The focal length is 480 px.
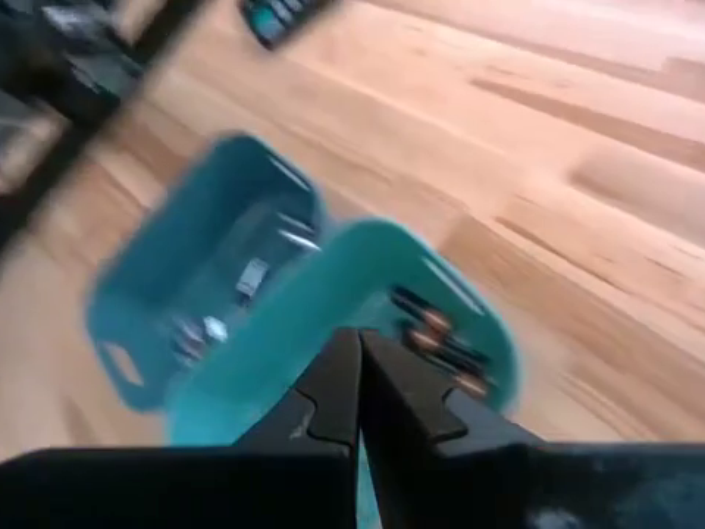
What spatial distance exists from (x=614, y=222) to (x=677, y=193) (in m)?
0.039

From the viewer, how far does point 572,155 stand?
13.66 inches

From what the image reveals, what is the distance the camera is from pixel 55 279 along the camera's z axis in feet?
1.742

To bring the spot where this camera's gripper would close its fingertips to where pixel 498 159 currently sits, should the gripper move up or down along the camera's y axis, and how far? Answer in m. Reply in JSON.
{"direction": "up", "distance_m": 0.098}

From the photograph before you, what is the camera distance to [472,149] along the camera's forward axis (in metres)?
0.380

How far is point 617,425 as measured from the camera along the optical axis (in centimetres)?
28.0

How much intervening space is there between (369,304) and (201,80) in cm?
37.2

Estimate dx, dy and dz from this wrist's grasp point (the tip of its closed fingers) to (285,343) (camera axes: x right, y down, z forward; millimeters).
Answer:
(-51, 38, 230)

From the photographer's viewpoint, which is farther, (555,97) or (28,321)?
(28,321)

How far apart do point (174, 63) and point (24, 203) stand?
0.857ft

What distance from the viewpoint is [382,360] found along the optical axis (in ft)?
0.281

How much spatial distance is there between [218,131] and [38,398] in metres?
0.340

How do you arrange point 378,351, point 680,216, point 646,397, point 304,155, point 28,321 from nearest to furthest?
point 378,351, point 646,397, point 680,216, point 304,155, point 28,321

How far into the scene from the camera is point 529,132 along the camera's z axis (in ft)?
1.201

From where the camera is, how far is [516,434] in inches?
2.49

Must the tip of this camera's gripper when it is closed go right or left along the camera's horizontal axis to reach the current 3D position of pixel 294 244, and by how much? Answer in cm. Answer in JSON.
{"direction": "left", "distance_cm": 5.3}

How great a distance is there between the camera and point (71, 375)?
0.464 metres

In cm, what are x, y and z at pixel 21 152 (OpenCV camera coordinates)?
(-48.2, -16.4, 65.3)

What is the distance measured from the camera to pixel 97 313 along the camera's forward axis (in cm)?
37.2

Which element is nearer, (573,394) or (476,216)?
(573,394)

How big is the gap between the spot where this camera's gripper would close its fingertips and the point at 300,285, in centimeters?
21.1

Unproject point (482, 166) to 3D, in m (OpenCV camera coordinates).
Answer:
(0.098, -0.074, 0.371)

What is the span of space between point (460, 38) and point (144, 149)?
14.56 inches

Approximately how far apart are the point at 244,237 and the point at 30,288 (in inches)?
12.42

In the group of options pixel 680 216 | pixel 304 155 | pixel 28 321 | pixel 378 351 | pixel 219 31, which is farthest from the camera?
pixel 219 31

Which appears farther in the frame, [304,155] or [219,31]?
[219,31]

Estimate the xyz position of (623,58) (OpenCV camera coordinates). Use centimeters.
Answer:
(19.5, -14.9, 35.8)
